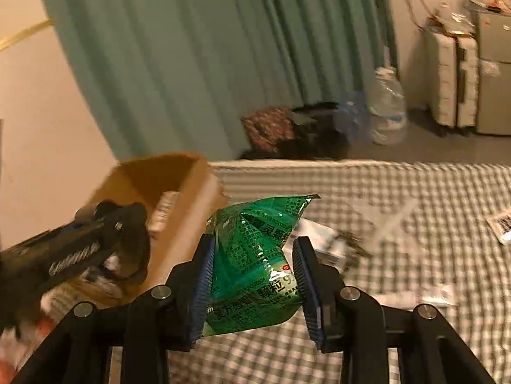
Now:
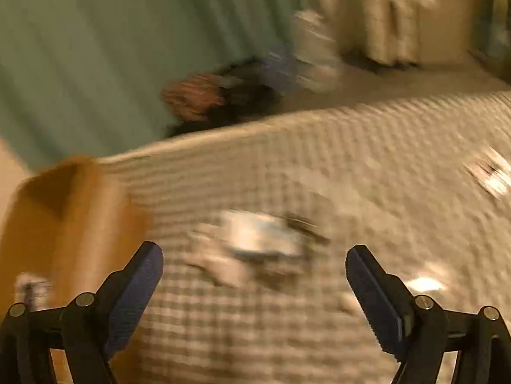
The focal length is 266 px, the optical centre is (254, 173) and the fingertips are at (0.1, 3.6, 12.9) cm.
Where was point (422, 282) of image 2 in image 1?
[432, 298]
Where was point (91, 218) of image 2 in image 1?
[196, 202]
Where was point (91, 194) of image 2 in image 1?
[199, 185]
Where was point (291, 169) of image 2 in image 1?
[349, 198]
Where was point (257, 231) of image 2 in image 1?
[319, 237]
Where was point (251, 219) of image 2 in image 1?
[317, 227]
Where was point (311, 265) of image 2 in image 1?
[357, 271]
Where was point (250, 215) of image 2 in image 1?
[316, 225]
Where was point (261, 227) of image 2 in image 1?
[323, 235]
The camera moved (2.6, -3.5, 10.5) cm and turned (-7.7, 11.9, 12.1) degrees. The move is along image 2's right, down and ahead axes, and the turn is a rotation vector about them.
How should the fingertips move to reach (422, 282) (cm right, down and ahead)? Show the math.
In image 1: (432, 298)
Lens distortion: noticeable, but triangulation still works here
Without the rotation = (432, 298) rotated by (7.7, -11.9, -12.1) degrees = (371, 218)
Disparity in y = 218 - 282 = -64 px
Pixels from centre = 218 - 173 = 45 px
Depth = (focal length * move down - pixels from centre * move ahead) / disparity = (266 * (-3.5) - 45 * 10.5) / (-64) = (-931 - 472.5) / (-64) = -1403.5 / (-64) = 21.9 cm
Right of the camera: about 17.3 cm
Down from the camera: about 11.3 cm
From the fingertips = (right, down, depth) - fingertips = (17.3, 11.3, 21.9) - (0.1, 3.6, 12.9) = (17.2, 7.7, 9.0) cm
Would closing now pinch that exact spot? no
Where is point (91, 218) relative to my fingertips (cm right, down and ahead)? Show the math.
In image 1: (196, 202)
Lens distortion: too large to triangulate
Depth by eye: about 26.8 cm
Right of the camera: about -19.3 cm
Down from the camera: about 5.3 cm
From the fingertips = (right, down, depth) - fingertips = (-19.3, 5.3, 26.8) - (0.1, 3.6, 12.9) = (-19.4, 1.7, 13.9) cm
Would closing now pinch that exact spot? no
